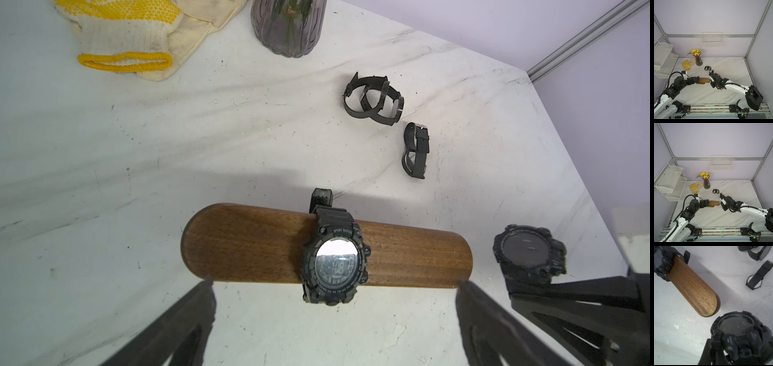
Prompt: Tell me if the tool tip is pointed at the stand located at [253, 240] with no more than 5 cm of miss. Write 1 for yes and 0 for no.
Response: 0

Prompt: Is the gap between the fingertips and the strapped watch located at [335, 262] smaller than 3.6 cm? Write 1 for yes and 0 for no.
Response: 0

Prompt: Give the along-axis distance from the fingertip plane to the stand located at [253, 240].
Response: 6.5 cm from the fingertips.

